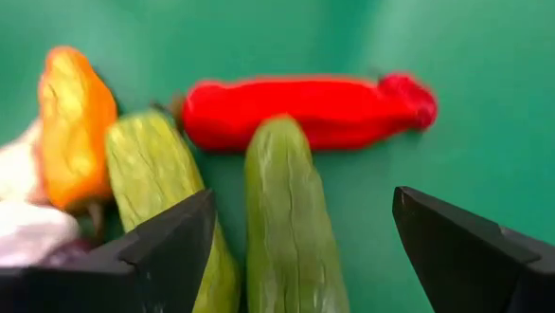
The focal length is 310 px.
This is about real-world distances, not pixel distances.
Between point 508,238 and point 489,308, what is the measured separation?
1.6 centimetres

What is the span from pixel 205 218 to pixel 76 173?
10.5 cm

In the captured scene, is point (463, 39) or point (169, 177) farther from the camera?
point (463, 39)

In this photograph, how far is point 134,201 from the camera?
0.460 feet

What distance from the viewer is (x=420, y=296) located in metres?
0.14

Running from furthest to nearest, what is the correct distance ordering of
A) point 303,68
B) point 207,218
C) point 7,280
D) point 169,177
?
point 303,68 > point 169,177 > point 207,218 > point 7,280

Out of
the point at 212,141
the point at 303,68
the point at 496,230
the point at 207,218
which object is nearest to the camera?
the point at 496,230

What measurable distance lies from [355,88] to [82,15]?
0.23m

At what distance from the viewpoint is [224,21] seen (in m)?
0.23

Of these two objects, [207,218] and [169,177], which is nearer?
[207,218]

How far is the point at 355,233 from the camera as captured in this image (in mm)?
160

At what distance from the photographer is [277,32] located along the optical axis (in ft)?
0.74

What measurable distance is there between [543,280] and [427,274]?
36 millimetres

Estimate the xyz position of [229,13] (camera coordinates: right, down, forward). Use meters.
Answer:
(-0.037, -0.110, 0.235)

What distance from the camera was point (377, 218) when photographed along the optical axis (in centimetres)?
16.2

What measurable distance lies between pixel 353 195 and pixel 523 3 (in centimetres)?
19.2

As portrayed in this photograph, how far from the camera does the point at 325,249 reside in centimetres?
13.2

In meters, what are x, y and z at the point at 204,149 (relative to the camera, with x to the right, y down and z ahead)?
(-0.044, -0.004, 0.182)

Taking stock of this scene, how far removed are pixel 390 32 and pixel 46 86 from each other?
228 millimetres

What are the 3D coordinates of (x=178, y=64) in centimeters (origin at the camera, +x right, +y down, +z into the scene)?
(-7.1, -6.5, 21.7)

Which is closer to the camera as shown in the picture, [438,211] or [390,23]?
[438,211]

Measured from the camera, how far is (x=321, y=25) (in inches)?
8.87

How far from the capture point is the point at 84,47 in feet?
0.76
